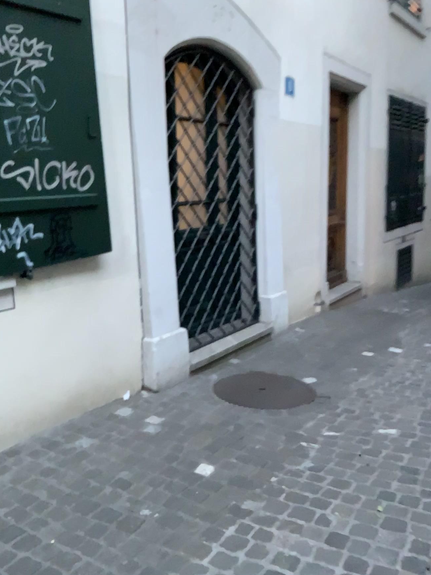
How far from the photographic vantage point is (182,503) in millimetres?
2334

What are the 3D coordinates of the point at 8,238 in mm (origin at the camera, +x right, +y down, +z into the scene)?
(-1029, -246, 2648)

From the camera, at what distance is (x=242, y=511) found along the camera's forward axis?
2.28 meters

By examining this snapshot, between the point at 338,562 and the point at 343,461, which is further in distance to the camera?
the point at 343,461

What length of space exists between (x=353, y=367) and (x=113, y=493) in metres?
2.43

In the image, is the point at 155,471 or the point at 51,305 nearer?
the point at 155,471

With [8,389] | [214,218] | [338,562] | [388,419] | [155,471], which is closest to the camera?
[338,562]

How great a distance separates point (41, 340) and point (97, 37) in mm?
1781

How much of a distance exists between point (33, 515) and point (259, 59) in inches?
155

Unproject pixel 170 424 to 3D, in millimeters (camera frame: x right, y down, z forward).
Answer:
(-266, 800, 3145)

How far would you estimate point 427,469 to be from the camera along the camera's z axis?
262 cm

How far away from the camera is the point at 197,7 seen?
3793 mm

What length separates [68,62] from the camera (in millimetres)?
2847

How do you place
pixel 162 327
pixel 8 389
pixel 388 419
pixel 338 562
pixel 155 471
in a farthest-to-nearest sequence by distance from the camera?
pixel 162 327 > pixel 388 419 > pixel 8 389 > pixel 155 471 > pixel 338 562

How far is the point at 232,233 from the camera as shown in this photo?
15.5ft

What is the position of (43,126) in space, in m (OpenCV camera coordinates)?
(-0.90, -0.84, 2.75)

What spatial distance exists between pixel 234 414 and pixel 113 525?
1275 mm

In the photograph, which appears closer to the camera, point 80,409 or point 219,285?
point 80,409

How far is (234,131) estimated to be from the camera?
4.72 meters

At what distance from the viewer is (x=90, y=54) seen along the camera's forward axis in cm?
297

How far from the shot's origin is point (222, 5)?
402 cm

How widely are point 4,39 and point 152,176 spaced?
1264 millimetres

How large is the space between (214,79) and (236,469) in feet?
10.2
